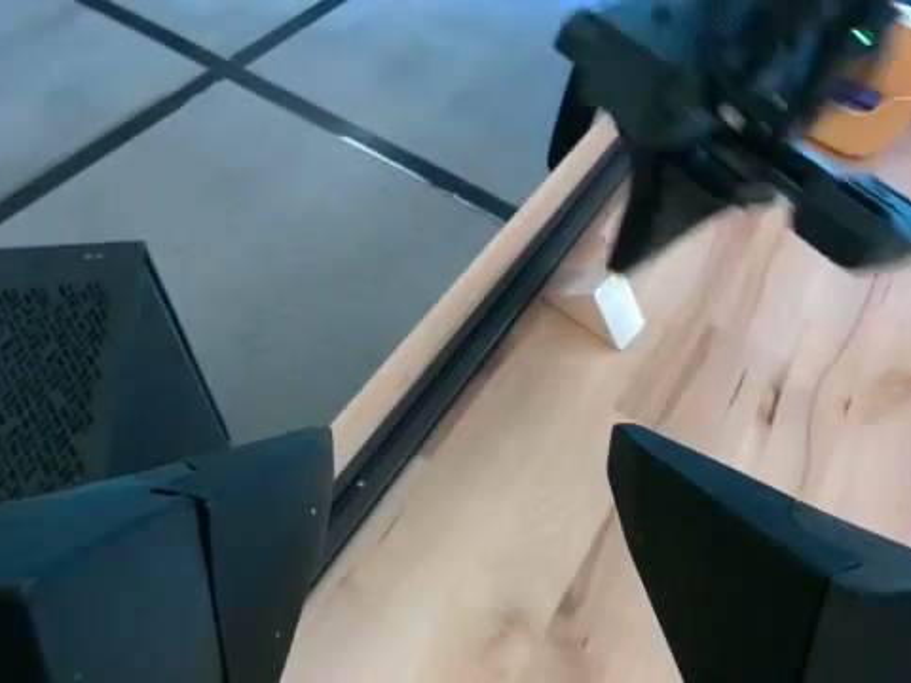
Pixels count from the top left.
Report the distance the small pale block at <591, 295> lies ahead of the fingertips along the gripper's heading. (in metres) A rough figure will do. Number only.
0.26
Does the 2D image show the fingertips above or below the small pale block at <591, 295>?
below
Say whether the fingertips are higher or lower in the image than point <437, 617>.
higher
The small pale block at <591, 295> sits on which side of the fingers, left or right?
right
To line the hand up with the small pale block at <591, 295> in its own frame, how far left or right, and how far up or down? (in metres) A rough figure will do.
0.10 right / 0.04 down
